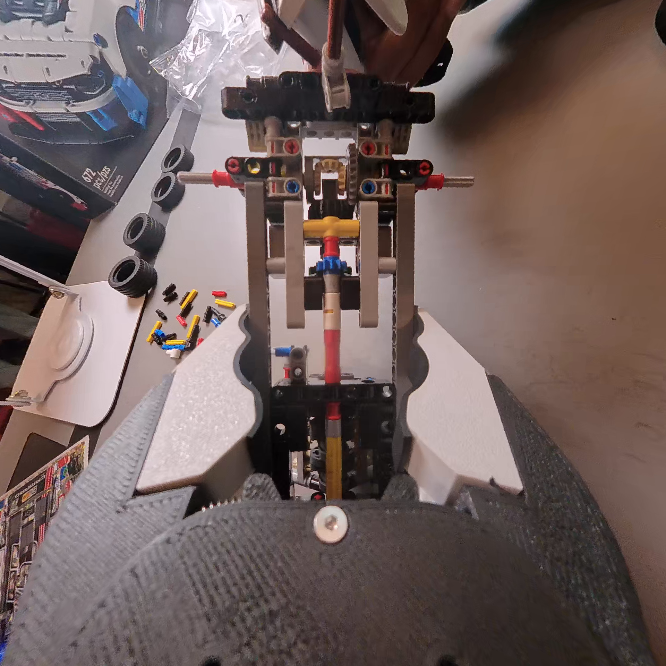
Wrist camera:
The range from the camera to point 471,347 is 7 inches.
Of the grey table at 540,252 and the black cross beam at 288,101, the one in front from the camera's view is the black cross beam.
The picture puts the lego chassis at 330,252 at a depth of 5 inches.
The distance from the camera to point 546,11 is 8 inches.
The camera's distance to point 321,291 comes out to 5 inches.
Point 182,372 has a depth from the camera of 4 inches.
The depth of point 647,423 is 5 inches.
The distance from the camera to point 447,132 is 8 inches.
